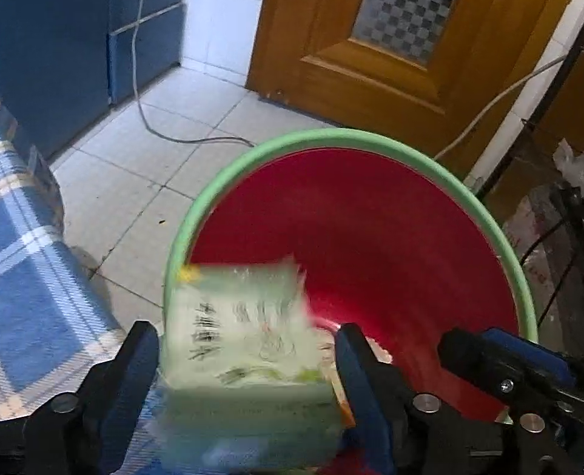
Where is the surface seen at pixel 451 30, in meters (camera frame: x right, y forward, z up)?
(0.487, 0.909, 0.600)

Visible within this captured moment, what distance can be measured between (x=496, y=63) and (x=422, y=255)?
3.146ft

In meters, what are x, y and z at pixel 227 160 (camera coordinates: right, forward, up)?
(-0.181, 1.041, 0.220)

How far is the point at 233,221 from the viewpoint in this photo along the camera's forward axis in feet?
0.868

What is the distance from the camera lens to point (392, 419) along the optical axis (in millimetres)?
74

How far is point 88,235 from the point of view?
0.780 m

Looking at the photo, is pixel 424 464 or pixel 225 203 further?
pixel 225 203

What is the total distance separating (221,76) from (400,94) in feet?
2.148

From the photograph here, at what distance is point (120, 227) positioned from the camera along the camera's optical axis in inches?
32.02

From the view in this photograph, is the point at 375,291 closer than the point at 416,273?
No

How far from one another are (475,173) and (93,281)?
1.270 meters

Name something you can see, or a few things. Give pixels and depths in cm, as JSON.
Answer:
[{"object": "green carton", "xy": [247, 363], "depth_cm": 10.3}]

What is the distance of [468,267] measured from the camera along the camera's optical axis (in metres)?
0.286

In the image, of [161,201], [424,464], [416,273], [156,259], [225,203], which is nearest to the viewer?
[424,464]

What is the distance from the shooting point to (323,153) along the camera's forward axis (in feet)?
0.902

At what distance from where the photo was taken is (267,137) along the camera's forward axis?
1.144m

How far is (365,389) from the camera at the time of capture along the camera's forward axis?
0.291 ft

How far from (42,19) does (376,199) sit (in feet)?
2.574
